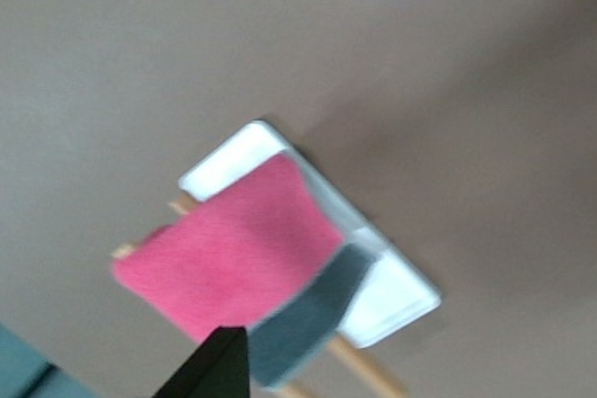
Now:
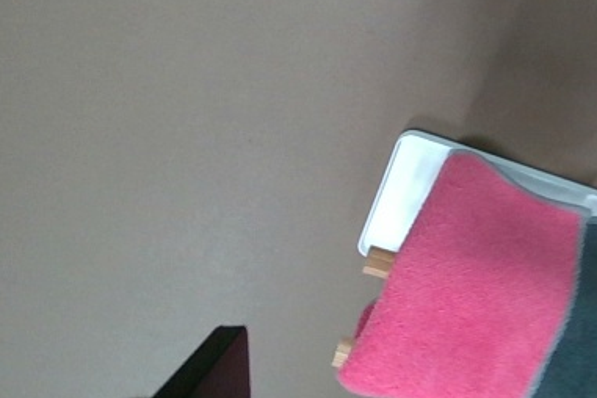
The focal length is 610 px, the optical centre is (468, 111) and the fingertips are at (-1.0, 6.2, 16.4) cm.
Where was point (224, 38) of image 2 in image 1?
out of view
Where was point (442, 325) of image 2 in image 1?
[202, 264]
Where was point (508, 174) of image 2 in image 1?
[312, 187]
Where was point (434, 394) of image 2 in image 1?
[173, 306]
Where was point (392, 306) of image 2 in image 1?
[177, 236]
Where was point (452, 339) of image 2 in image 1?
[203, 277]
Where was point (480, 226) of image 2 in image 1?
[268, 212]
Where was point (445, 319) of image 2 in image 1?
[206, 262]
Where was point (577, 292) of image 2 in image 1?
[309, 287]
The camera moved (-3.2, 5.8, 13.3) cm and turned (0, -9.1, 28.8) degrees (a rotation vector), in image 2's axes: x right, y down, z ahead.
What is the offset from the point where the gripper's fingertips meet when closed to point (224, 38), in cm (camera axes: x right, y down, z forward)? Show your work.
In image 1: out of view, so can't triangulate
Estimated depth ≈ 36.9 cm
Right of the camera = (x - centre x) · depth / focal length = (224 - 468) · 36.9 / 610 = -14.8 cm
Down from the camera = (y - centre y) · depth / focal length = (38 - 111) · 36.9 / 610 = -4.4 cm
From the fingertips = (right, down, depth) - fingertips = (-14.8, -4.4, 36.9) - (-1.0, 6.2, 16.4) = (-13.8, -10.6, 20.5) cm
If I closed now, would that point be between the fingertips? no
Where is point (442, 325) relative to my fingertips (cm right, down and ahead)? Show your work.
In image 1: (202, 264)
Lens distortion: small, but the point shifts too little to triangulate reliably
Estimated depth ≈ 31.1 cm
Right of the camera = (x - centre x) · depth / focal length = (442 - 468) · 31.1 / 610 = -1.3 cm
Down from the camera = (y - centre y) · depth / focal length = (325 - 111) · 31.1 / 610 = 10.9 cm
From the fingertips = (right, down, depth) - fingertips = (-1.3, 10.9, 31.1) - (-1.0, 6.2, 16.4) = (-0.3, 4.7, 14.7) cm
If I closed now, would that point be between the fingertips? no
